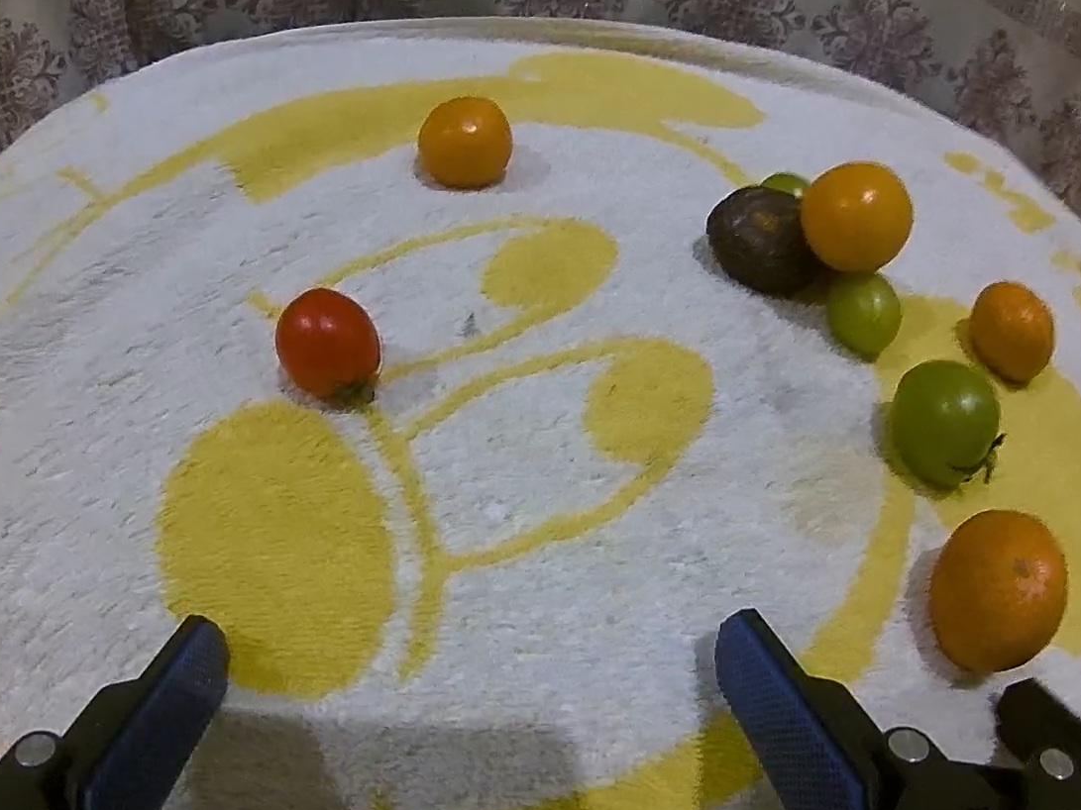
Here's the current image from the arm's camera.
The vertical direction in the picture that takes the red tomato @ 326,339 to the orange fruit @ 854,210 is up.
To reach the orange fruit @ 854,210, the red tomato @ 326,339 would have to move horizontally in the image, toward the right.
